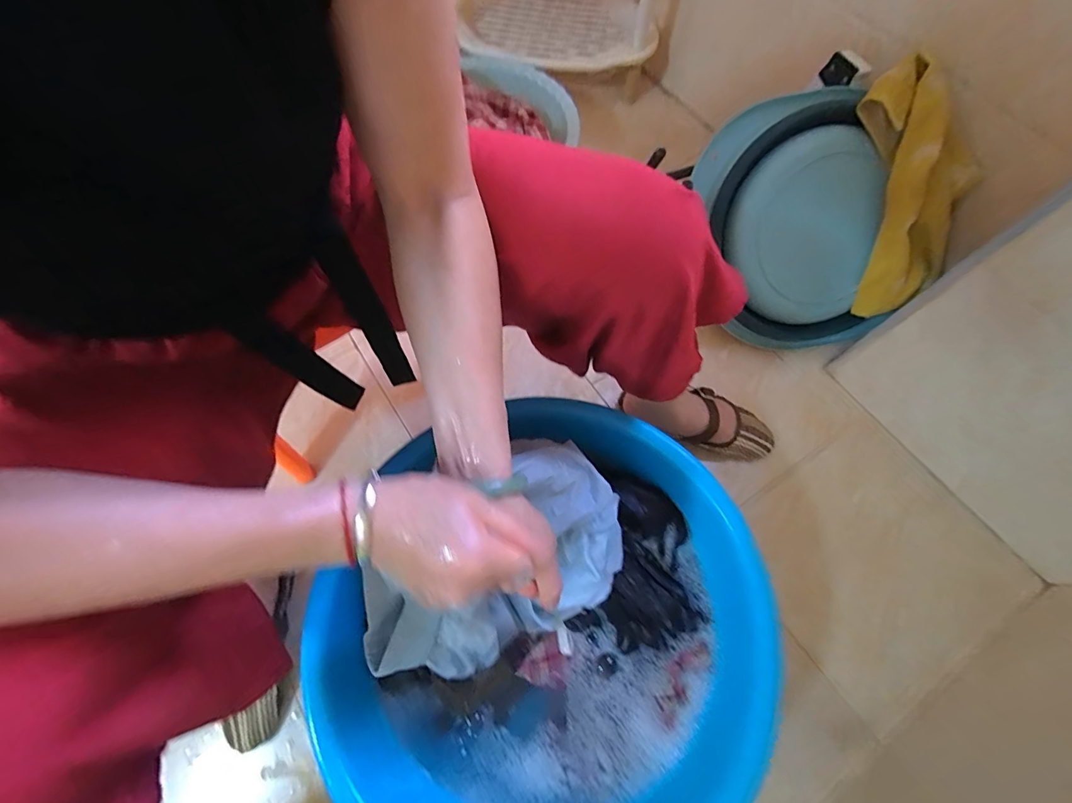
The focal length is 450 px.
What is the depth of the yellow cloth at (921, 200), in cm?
63.2
